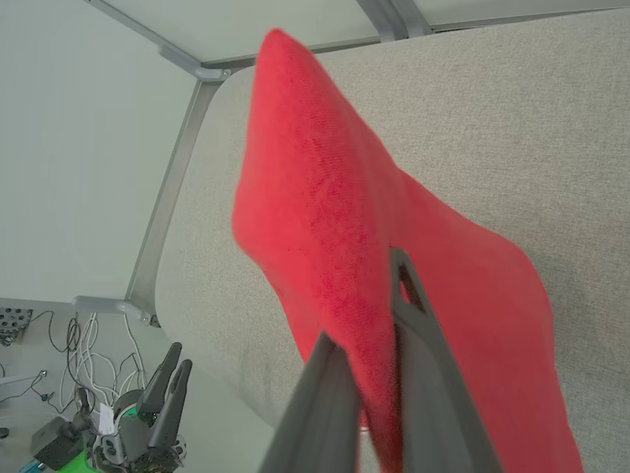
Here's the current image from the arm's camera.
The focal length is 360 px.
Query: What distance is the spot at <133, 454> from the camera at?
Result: 39.3 centimeters
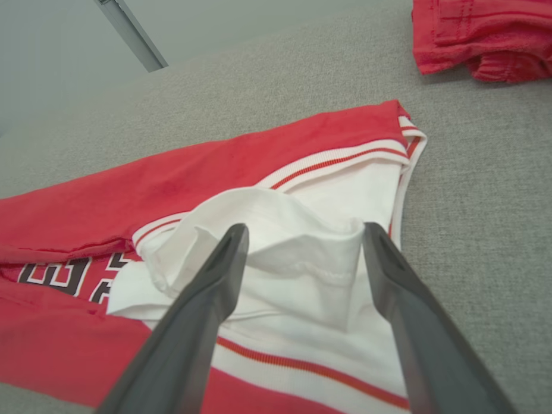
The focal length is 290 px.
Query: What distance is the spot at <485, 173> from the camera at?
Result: 13.5 centimeters
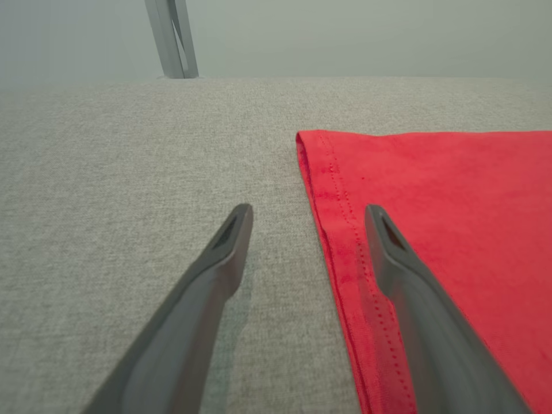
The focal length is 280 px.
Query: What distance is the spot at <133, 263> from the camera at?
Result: 11.5 centimeters
